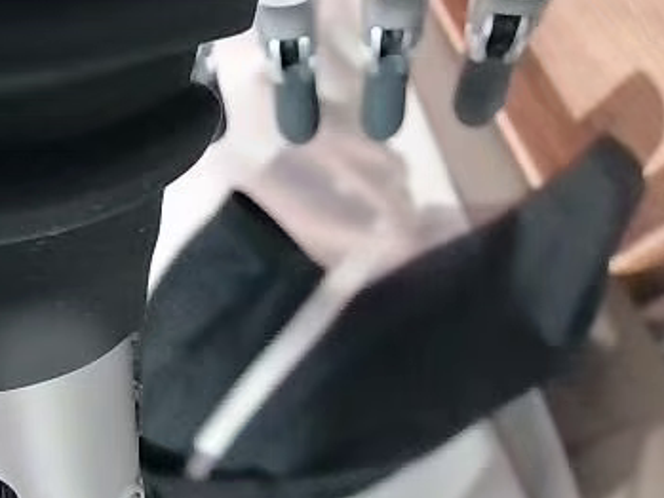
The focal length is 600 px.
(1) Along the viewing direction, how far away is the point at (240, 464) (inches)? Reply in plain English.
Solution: From where the picture was taken, the point at (240, 464) is about 14.8 in away.
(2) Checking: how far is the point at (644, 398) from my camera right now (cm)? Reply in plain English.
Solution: The z-distance from the camera to the point at (644, 398) is 43.0 cm.
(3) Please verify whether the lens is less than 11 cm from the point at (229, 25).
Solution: Yes.
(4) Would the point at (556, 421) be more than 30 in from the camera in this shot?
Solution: No.
